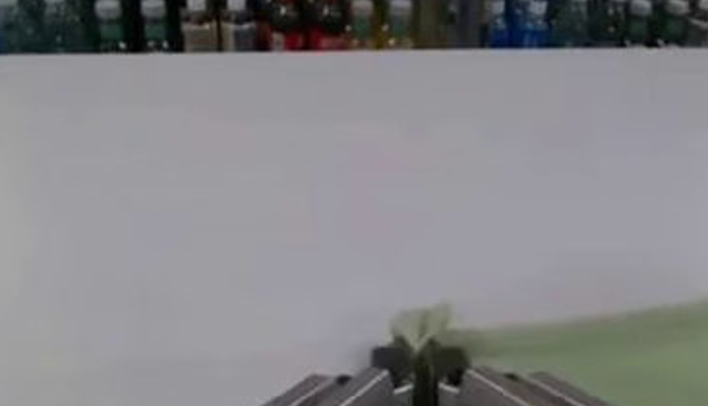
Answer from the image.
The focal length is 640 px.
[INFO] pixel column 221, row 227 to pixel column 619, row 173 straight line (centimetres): 21
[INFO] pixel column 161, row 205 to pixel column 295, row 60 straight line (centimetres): 16
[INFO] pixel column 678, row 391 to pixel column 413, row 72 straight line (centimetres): 26
